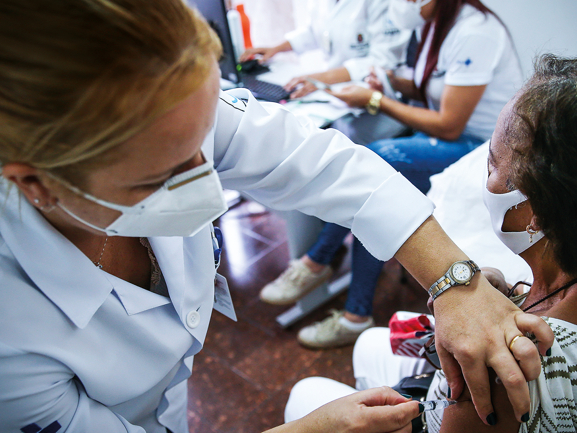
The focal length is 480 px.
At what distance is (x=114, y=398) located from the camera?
839 mm

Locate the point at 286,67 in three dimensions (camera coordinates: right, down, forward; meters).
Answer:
(-0.01, -0.87, 2.80)

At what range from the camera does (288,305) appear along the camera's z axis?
2315 millimetres

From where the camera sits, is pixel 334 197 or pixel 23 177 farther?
pixel 334 197

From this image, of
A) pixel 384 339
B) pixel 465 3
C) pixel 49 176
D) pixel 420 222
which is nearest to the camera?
pixel 49 176

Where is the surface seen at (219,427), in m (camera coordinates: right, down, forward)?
(-0.25, 0.78, 1.79)

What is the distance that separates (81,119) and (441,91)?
1822mm

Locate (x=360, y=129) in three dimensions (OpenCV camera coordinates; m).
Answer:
(0.32, -0.39, 2.11)

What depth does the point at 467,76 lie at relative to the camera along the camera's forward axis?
187cm

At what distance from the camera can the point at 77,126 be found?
0.55 metres

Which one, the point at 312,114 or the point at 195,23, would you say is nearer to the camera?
the point at 195,23

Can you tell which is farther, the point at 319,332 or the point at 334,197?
the point at 319,332

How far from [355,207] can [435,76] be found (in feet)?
4.48

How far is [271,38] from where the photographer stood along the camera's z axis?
13.2 ft

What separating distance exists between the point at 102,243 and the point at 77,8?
49cm

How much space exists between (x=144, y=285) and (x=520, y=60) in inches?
88.4

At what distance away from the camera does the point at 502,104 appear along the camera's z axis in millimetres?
1958

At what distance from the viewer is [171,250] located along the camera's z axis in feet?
2.98

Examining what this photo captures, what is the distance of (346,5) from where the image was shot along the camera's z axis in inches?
103

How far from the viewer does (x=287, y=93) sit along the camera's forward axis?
2.31m

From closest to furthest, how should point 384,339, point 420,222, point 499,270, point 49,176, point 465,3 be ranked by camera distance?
1. point 49,176
2. point 420,222
3. point 499,270
4. point 384,339
5. point 465,3

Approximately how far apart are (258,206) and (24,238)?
2.36 meters

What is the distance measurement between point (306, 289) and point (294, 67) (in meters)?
1.36
